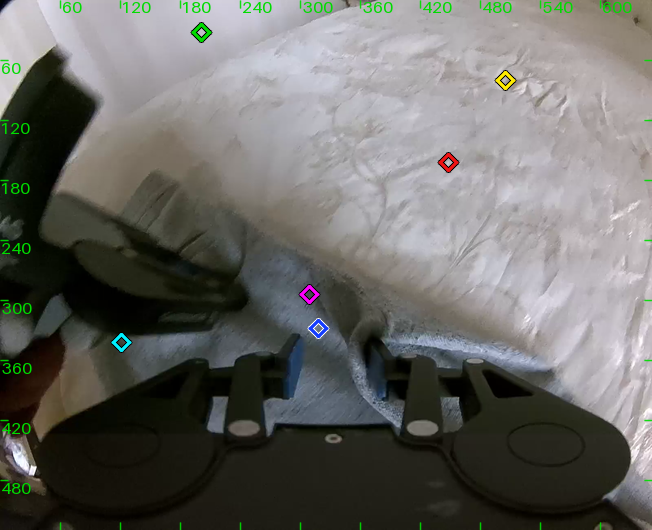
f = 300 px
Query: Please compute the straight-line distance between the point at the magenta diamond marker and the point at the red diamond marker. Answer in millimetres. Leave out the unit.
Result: 175
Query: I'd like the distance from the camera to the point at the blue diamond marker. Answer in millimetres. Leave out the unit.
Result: 172
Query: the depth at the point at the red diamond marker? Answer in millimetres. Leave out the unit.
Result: 247
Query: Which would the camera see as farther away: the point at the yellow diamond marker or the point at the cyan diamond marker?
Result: point at the yellow diamond marker
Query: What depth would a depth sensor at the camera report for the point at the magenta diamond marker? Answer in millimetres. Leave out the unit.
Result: 179
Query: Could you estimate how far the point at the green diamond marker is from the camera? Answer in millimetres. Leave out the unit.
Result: 846
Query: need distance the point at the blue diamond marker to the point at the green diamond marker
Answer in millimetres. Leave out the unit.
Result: 1308
